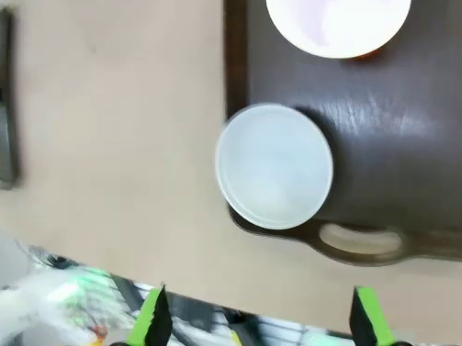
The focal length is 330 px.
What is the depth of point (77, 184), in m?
0.497
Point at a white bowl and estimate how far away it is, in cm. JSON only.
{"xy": [273, 155], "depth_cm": 33.6}
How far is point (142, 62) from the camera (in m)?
0.385
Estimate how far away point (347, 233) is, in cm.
34.2
